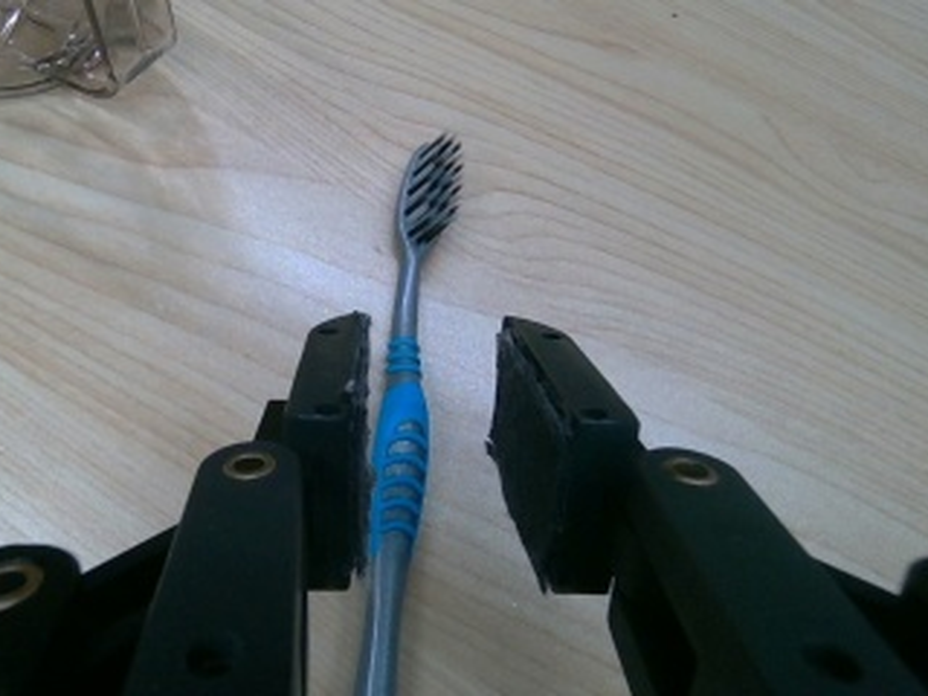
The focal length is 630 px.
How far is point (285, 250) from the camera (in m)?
0.166
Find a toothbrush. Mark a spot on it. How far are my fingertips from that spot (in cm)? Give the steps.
Where the fingertips would meet: pixel (431, 384), depth: about 11.2 cm
Toothbrush: pixel (430, 175), depth: about 16.8 cm
Ahead = object depth - fingertip depth = 16.8 - 11.2 = 5.6 cm
Right of the fingertips: about 0.4 cm
Down from the fingertips: about -5.2 cm
Distance = sqrt(ahead^2 + right^2 + down^2) = sqrt(5.6^2 + 0.4^2 + (-5.2)^2) = 7.7 cm
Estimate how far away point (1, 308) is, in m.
0.154
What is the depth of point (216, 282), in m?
0.161
